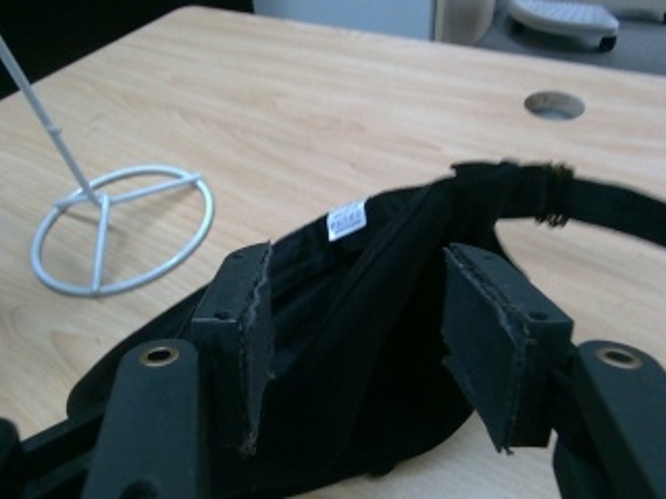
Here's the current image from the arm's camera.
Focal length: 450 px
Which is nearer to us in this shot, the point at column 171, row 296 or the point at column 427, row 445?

the point at column 427, row 445

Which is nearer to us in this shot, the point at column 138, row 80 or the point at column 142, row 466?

the point at column 142, row 466

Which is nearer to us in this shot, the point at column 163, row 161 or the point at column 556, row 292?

the point at column 556, row 292

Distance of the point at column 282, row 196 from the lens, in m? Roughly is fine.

0.35 metres

